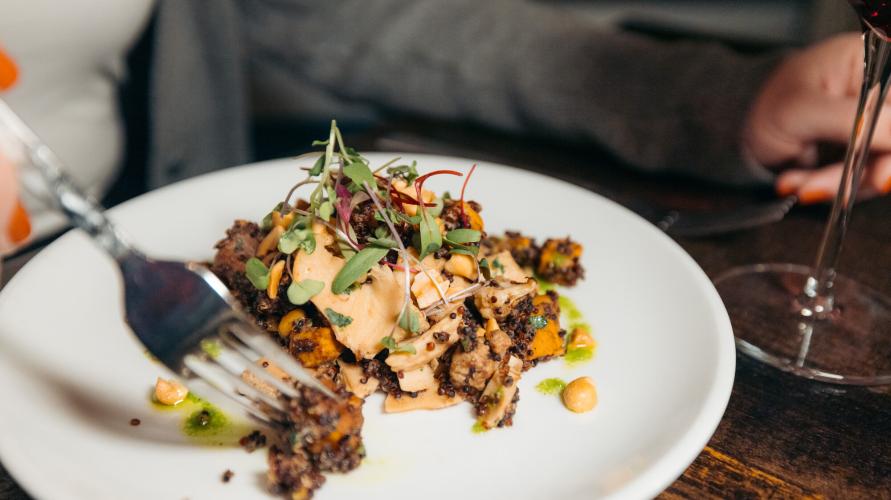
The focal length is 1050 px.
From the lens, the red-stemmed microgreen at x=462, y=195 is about 36.6 cm away.
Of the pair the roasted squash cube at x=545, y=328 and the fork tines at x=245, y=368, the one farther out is the roasted squash cube.
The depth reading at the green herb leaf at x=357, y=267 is 32.7 cm.
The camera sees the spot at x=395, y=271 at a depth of 33.6 cm.
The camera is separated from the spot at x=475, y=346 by 32.2 cm.
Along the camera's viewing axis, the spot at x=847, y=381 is 34.6 cm out.
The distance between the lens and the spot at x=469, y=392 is 32.2 cm.
